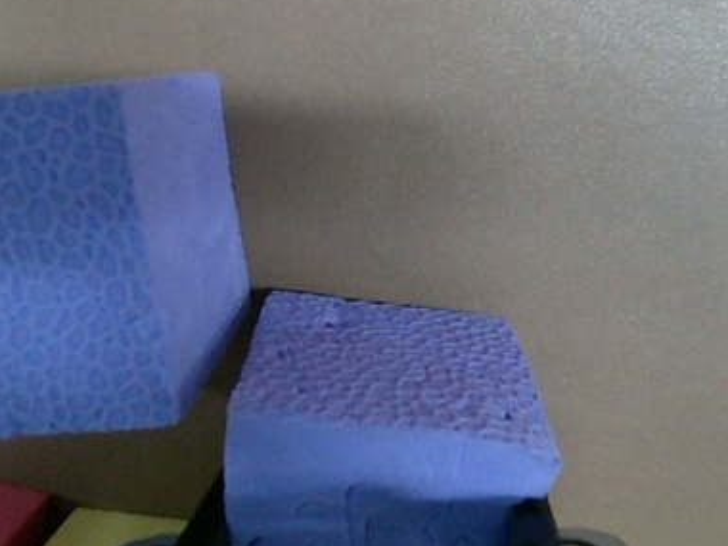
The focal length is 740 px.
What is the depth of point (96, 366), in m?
0.121
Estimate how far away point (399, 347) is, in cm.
15.4
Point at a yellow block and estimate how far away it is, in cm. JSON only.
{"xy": [91, 537], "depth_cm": 18.3}
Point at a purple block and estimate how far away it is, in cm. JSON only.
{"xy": [31, 265], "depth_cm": 11.6}
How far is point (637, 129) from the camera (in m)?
0.176
